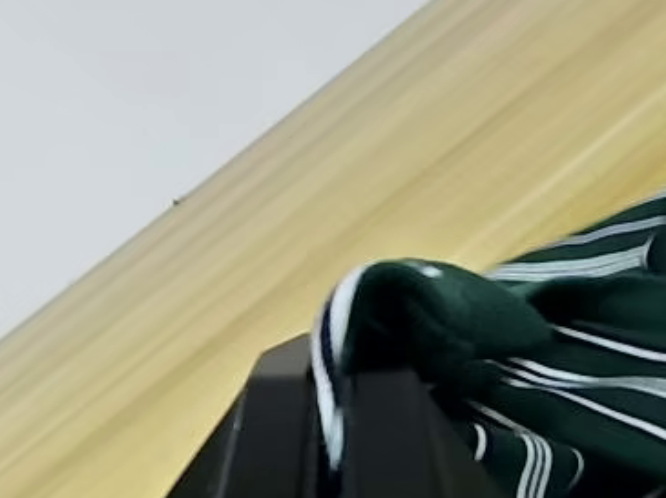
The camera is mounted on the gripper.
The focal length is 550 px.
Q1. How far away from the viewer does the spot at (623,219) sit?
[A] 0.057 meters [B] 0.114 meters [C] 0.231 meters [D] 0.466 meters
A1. C

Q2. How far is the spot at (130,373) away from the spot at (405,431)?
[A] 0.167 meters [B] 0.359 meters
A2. B

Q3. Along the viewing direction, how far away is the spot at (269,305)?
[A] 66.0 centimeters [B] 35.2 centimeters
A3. B

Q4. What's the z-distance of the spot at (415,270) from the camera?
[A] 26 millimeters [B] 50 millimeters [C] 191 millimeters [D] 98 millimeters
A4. D

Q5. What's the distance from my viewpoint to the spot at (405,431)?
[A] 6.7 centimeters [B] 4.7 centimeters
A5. A

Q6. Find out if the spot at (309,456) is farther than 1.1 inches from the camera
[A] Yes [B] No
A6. A

